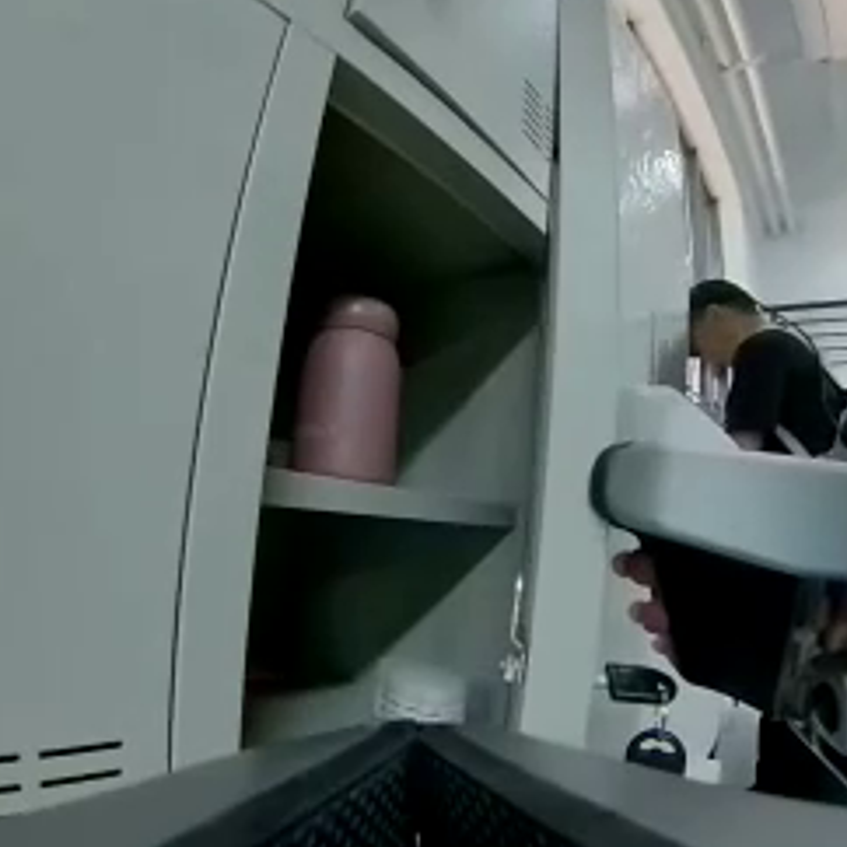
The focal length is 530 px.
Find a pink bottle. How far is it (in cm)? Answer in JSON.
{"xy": [355, 376], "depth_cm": 36.3}
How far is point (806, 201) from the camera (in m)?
5.09
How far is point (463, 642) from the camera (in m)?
0.48
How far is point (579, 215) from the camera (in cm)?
18.0
